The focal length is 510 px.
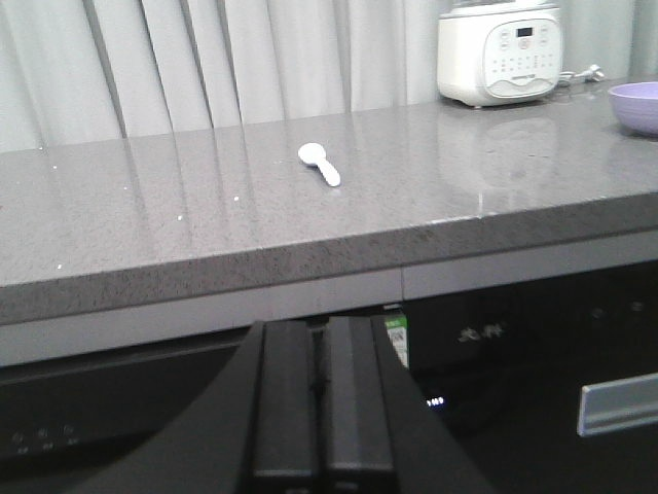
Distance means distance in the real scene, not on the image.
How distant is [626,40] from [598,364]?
0.831 m

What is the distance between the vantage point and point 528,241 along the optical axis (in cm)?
52.3

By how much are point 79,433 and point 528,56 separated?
892mm

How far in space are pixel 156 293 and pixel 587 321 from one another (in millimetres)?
474

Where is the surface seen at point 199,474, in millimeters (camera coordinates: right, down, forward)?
(-15, 32, 66)

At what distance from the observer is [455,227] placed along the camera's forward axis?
0.506 meters

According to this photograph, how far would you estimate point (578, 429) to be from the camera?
2.108 ft

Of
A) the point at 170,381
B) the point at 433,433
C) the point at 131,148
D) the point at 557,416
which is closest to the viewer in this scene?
the point at 433,433

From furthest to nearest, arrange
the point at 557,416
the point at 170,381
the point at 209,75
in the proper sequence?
the point at 209,75 > the point at 557,416 > the point at 170,381

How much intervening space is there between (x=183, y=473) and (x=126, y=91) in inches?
42.32

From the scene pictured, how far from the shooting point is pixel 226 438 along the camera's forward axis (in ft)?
0.244

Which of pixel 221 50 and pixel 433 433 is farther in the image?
pixel 221 50

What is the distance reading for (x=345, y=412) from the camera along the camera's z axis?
0.084m

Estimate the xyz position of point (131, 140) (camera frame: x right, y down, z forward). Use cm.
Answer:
(-38.0, -17.3, 103.6)

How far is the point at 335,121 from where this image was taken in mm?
1015

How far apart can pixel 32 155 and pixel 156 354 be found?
66.7 centimetres

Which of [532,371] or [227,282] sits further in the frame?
[532,371]

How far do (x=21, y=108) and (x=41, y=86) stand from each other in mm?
61

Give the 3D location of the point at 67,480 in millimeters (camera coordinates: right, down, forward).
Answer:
(-265, 269, 541)

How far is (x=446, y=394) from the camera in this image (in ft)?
1.953

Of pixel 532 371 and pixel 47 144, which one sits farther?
pixel 47 144

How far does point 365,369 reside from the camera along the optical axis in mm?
96

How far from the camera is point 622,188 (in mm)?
530
